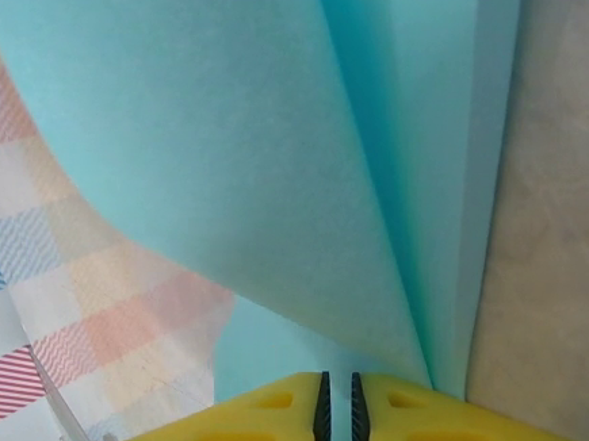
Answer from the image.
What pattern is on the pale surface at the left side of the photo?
It has a checked pattern of red, blue and cream bands on white.

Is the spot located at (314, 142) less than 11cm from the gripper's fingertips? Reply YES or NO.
YES

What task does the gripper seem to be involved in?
Handling or folding a thin, flexible sheet

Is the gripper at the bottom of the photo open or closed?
The gripper is nearly closed, with just a narrow gap between its dark tips.

